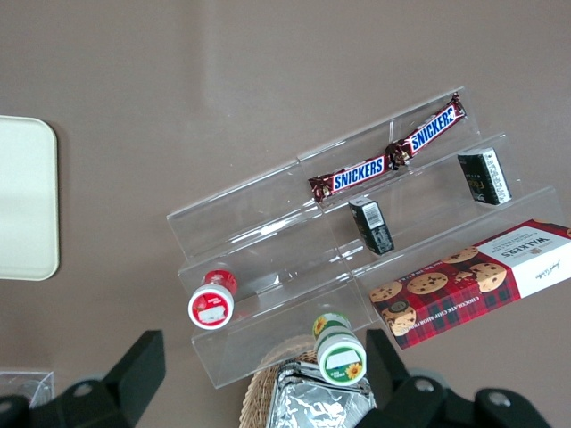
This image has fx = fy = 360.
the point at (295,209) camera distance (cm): 58
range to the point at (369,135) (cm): 58
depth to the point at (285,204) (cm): 58
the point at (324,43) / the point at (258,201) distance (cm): 27
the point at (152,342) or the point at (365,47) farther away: point at (365,47)
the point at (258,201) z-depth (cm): 58
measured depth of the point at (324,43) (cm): 56
